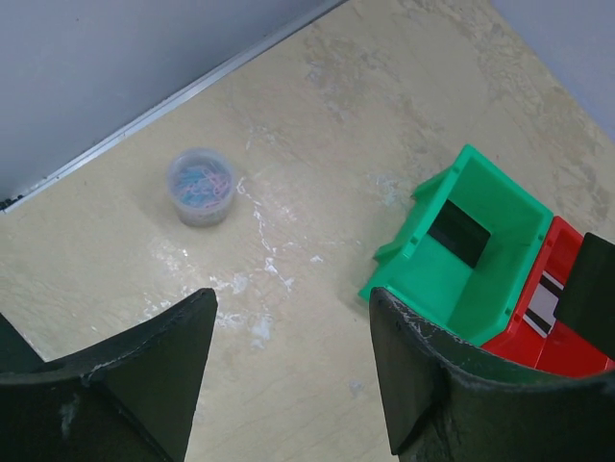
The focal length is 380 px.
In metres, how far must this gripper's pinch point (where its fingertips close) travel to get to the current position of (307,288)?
0.234

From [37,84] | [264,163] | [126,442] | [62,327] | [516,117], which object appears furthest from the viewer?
[516,117]

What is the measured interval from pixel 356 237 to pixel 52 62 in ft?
1.003

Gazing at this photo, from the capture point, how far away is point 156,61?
361 millimetres

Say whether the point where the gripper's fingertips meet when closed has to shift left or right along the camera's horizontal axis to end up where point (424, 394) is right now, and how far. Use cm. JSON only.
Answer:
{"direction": "right", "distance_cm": 3.3}

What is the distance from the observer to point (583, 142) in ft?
1.728

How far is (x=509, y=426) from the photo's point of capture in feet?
0.168

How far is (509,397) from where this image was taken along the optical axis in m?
0.047

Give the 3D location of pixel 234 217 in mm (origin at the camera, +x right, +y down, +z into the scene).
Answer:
(-78, -17, 378)

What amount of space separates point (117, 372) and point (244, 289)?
296 mm

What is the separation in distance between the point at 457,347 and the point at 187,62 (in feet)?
1.340

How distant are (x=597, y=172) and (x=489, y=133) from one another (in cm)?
17.8

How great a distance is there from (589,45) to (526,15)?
3.69 inches

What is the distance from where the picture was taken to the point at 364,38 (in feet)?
1.545

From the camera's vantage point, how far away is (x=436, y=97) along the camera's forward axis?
47.8 centimetres

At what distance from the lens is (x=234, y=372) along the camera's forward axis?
345 mm

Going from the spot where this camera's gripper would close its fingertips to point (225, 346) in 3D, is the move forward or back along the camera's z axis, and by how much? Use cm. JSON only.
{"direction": "forward", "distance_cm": 20.0}

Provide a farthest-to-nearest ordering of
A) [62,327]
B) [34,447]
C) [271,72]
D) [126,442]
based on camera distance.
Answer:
[271,72]
[62,327]
[126,442]
[34,447]

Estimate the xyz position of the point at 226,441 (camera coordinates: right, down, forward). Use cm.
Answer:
(-7.7, 18.5, 33.1)

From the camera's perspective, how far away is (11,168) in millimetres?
327

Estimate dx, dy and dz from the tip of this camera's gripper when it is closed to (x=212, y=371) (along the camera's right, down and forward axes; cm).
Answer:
(-8.3, 10.0, 19.3)

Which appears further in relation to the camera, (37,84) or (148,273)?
(148,273)

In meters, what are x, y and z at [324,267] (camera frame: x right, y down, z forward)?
(0.013, 0.034, 0.389)

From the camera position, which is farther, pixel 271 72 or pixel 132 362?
pixel 271 72

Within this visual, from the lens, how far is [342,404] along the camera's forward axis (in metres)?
0.363

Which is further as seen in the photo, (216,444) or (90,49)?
(216,444)

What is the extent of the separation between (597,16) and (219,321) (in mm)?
588
